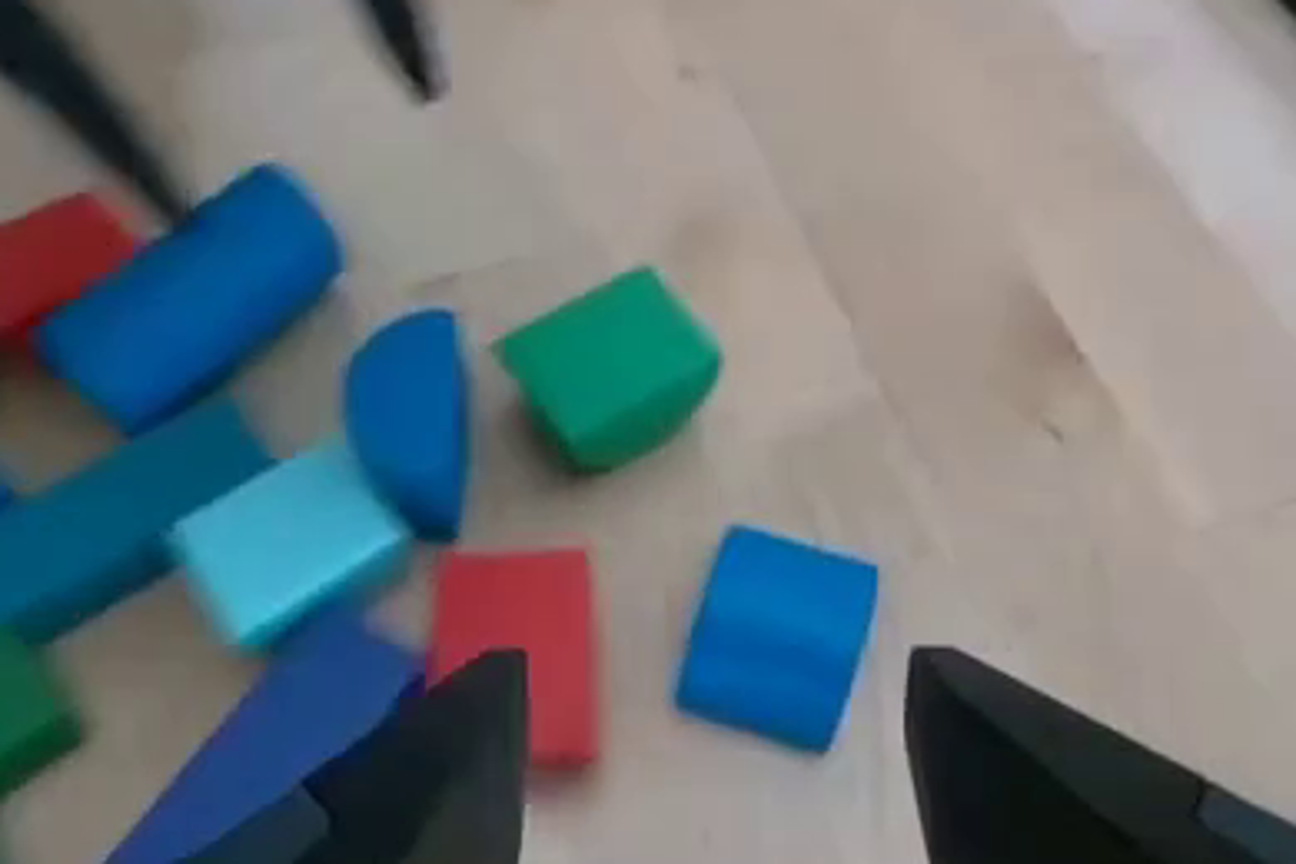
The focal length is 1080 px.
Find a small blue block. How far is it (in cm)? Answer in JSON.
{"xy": [792, 593], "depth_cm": 19.3}
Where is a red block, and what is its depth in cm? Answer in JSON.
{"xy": [24, 267], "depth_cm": 23.2}
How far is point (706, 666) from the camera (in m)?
0.20
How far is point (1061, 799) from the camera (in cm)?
7.5
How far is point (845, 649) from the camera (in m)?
0.19
